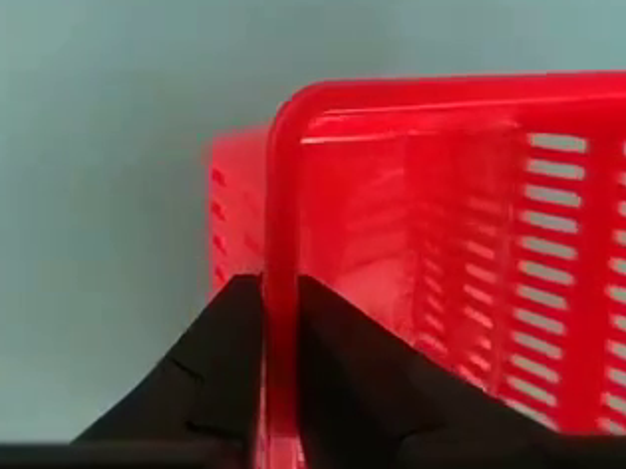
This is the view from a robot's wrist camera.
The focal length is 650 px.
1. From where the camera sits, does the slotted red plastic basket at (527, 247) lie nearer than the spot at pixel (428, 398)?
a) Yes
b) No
b)
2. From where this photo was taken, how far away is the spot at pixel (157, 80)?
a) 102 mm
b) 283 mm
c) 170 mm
c)
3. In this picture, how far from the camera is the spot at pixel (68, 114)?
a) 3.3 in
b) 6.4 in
b)
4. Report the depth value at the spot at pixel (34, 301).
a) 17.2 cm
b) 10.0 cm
a)
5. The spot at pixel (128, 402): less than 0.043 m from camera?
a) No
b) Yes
a)
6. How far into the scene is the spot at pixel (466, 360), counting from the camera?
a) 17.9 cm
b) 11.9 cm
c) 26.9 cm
a)
